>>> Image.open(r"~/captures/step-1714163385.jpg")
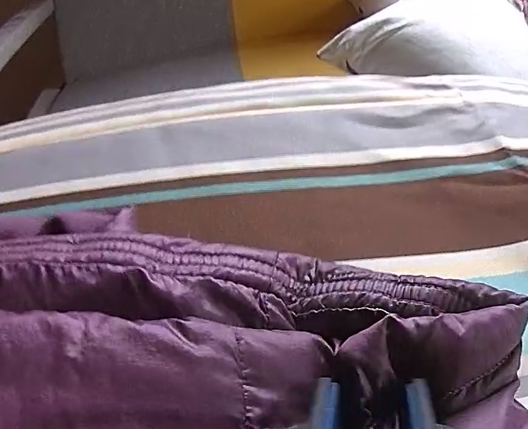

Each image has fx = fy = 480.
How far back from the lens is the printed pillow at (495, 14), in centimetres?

55.7 cm.

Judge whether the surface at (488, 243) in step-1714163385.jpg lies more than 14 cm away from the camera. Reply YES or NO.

YES.

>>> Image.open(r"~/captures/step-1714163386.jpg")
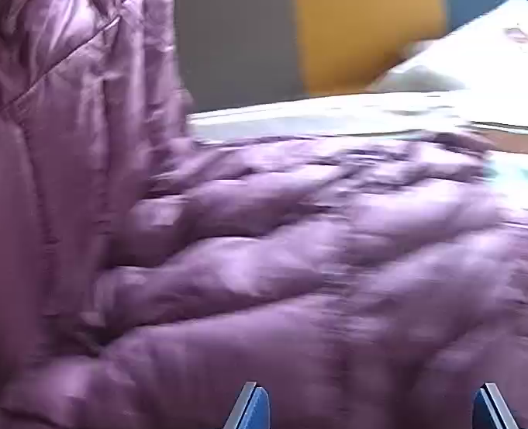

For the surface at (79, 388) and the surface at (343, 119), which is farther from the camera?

The surface at (343, 119).

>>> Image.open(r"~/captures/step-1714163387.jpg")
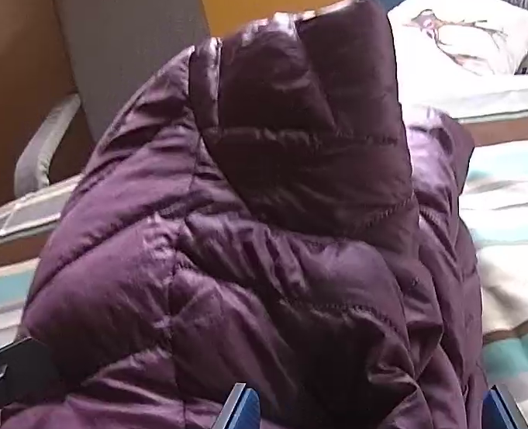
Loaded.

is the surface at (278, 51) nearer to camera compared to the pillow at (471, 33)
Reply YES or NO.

YES.

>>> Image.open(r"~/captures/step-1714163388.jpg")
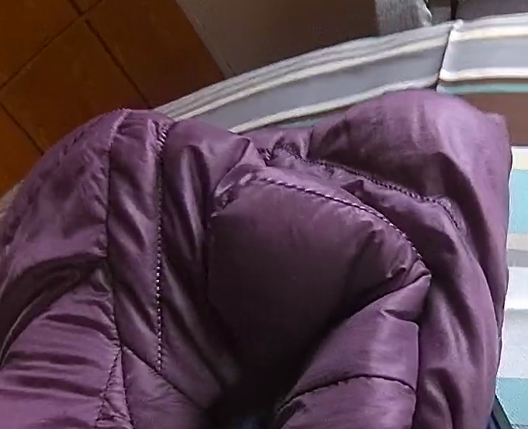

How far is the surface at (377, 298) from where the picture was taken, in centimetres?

9.6 cm.

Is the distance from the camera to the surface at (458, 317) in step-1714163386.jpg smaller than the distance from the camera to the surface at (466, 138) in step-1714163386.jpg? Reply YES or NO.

YES.

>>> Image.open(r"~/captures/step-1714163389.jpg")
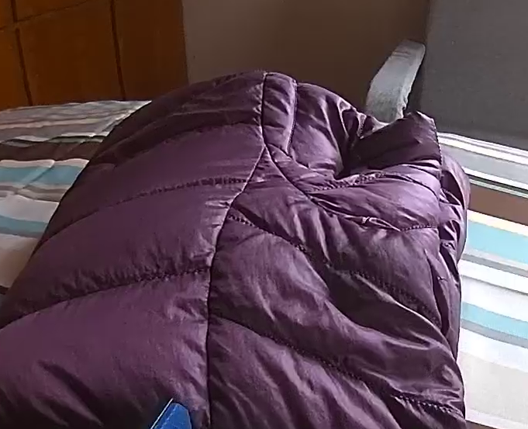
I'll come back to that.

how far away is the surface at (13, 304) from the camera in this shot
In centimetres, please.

18.4 cm.

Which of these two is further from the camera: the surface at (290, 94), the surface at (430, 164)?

The surface at (290, 94).

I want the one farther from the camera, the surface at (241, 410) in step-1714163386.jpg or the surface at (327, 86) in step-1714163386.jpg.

The surface at (327, 86) in step-1714163386.jpg.

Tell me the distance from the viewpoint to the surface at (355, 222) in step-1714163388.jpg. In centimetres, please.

9.9 cm.

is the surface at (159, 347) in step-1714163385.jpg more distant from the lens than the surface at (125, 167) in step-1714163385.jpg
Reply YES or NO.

NO.

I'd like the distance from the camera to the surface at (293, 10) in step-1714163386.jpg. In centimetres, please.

113.1 cm.

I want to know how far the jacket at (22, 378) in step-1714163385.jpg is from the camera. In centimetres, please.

12.1 cm.

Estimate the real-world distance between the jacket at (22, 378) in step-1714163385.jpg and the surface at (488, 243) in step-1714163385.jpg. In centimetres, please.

19.1 cm.

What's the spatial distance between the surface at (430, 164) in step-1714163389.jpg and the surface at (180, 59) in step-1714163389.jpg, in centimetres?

167.0 cm.

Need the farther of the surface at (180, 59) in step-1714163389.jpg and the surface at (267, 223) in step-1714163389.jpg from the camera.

The surface at (180, 59) in step-1714163389.jpg.

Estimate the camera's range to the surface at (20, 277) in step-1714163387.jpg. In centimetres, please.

42.4 cm.

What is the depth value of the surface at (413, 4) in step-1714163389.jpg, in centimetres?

134.0 cm.

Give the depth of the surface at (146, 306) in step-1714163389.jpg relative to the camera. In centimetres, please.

16.1 cm.

